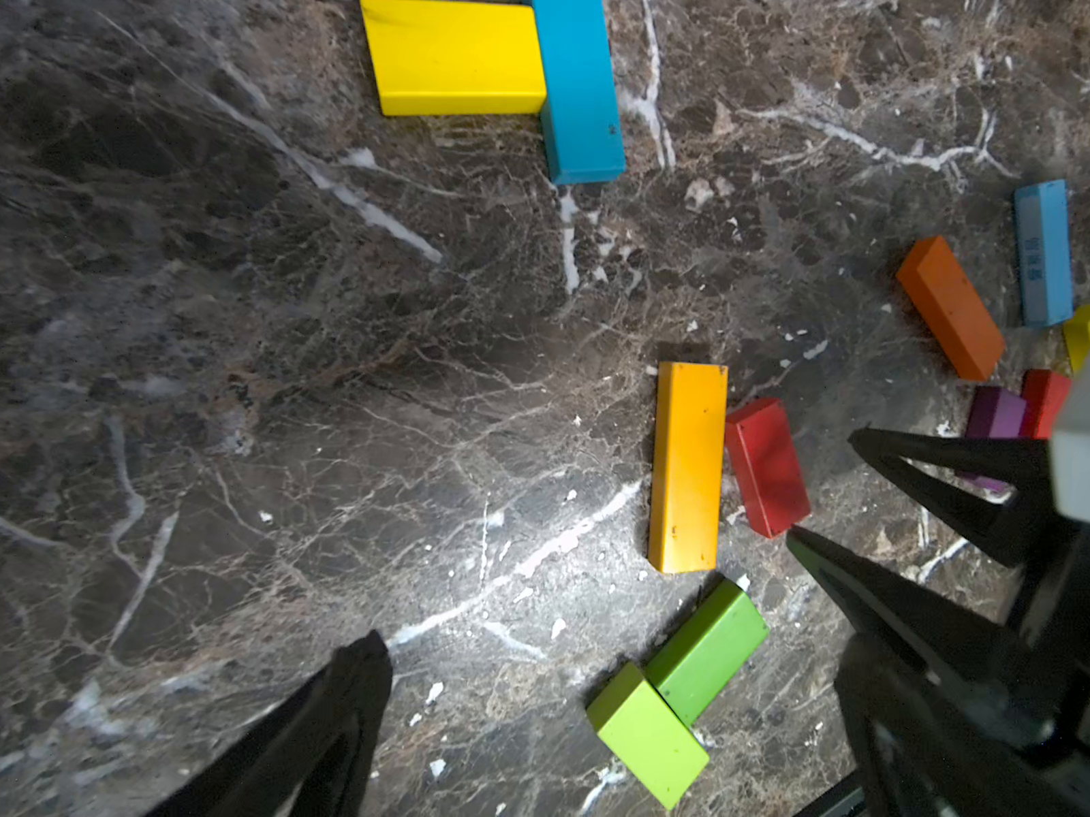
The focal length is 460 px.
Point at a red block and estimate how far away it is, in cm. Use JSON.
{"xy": [759, 438], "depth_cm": 22.3}
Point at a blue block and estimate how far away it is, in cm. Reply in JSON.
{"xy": [582, 114], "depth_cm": 18.1}
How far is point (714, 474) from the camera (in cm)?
21.4
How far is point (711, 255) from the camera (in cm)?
22.4
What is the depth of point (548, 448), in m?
0.200
